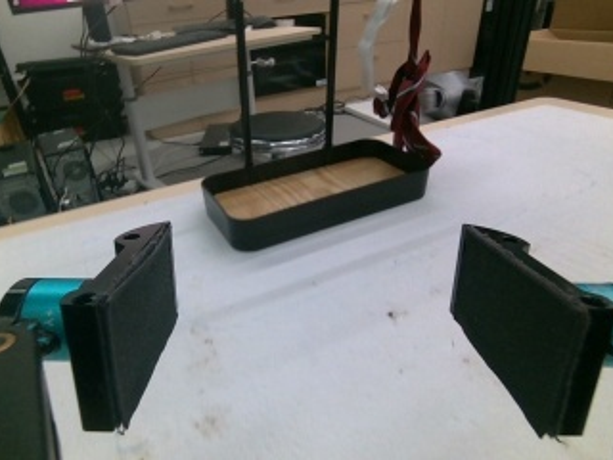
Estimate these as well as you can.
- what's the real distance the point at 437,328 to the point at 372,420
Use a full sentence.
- The 3D distance between the point at 437,328 and the point at 372,420 comes to 8 cm.
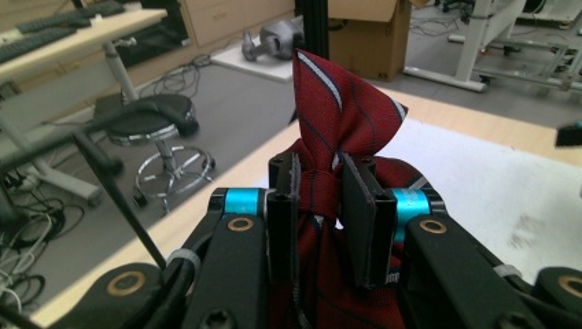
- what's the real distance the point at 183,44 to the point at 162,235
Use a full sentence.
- The 3D distance between the point at 183,44 and the point at 162,235 comes to 250 cm.
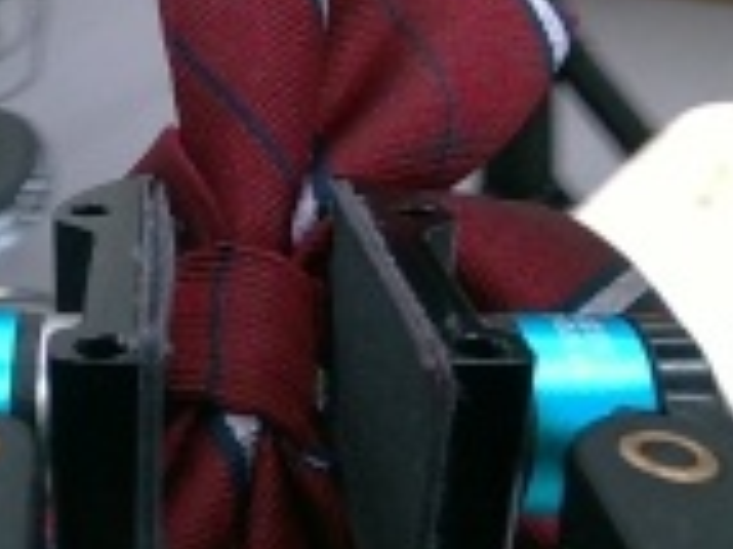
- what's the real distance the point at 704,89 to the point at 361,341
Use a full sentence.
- The 3D distance between the point at 704,89 and the point at 361,341 comes to 180 cm.
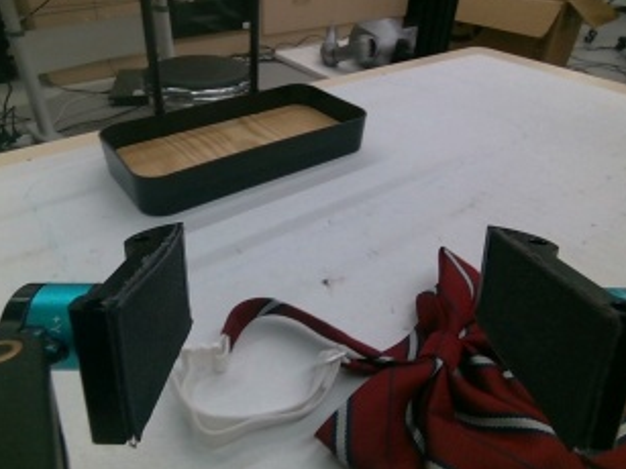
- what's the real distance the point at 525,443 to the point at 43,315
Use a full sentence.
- The 3D distance between the point at 525,443 and the point at 43,315 comes to 17 cm.
